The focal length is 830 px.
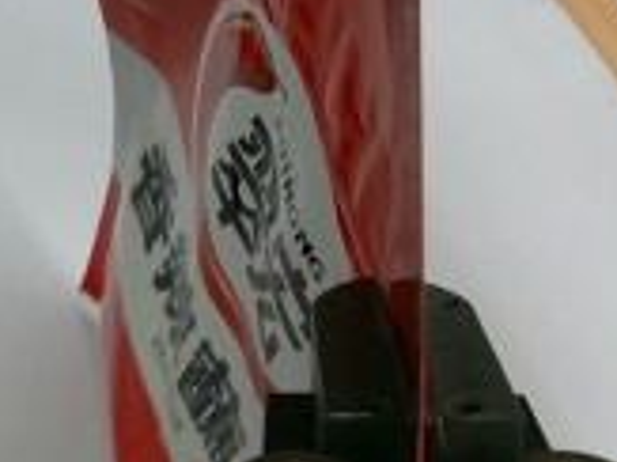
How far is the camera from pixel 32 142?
33.6 cm

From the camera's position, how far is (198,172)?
0.529 feet

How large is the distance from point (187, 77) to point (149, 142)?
25 mm

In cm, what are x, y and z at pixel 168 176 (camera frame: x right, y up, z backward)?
(-2.9, 1.1, -17.2)

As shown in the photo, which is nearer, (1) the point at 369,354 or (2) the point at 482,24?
(1) the point at 369,354

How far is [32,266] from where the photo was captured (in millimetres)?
305

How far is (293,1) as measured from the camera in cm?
10.5

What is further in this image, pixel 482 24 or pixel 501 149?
pixel 482 24

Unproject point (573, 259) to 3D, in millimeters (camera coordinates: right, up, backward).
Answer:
(126, -14, -391)

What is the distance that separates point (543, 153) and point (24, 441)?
0.947 ft

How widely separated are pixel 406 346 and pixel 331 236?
0.085ft

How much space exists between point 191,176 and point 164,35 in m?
0.027

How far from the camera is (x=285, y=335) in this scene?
0.133 metres

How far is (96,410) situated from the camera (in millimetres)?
280

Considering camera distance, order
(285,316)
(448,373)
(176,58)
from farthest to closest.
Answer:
(176,58)
(285,316)
(448,373)

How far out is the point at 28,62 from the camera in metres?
0.360

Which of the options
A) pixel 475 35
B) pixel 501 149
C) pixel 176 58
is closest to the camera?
pixel 176 58

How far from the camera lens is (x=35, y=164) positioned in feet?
1.086

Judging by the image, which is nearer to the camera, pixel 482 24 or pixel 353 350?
pixel 353 350

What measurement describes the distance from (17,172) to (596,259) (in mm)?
265

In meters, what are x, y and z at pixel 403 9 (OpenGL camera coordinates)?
(0.009, 0.022, -0.084)

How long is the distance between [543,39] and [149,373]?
0.366 meters

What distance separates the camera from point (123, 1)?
17.3 cm
